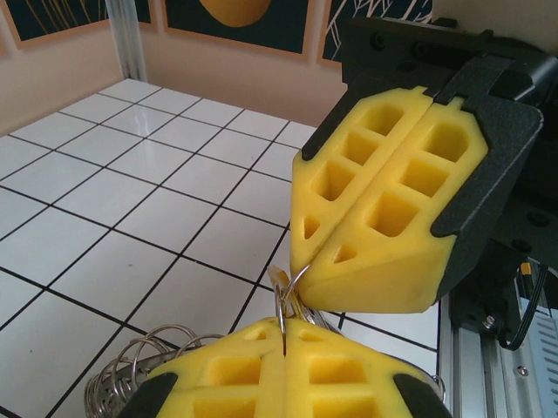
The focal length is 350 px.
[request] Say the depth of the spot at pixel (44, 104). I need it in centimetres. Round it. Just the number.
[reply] 66
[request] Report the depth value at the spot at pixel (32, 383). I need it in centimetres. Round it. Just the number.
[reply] 29
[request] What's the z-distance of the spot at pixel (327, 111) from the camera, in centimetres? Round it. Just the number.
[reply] 72
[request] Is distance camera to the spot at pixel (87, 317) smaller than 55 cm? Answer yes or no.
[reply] yes
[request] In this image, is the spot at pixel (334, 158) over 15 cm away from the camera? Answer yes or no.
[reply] no
